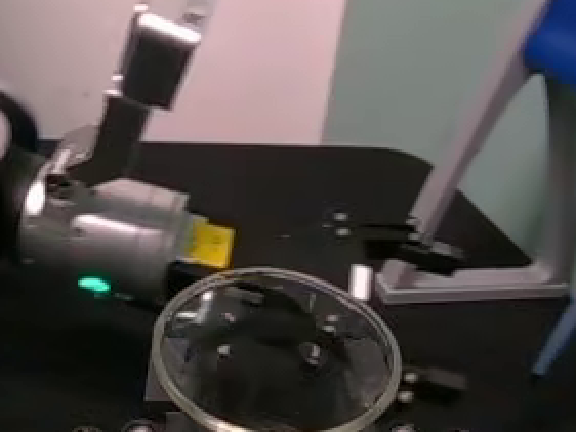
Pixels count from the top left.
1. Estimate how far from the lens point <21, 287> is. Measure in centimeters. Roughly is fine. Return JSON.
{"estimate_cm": 57}
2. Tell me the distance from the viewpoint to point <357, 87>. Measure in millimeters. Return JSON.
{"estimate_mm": 1084}
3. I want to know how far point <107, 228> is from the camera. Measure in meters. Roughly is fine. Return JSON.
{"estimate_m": 0.39}
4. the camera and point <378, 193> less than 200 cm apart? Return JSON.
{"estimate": true}
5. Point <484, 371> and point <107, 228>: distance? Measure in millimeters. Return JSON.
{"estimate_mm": 313}
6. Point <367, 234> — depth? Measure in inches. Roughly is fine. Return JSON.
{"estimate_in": 17}
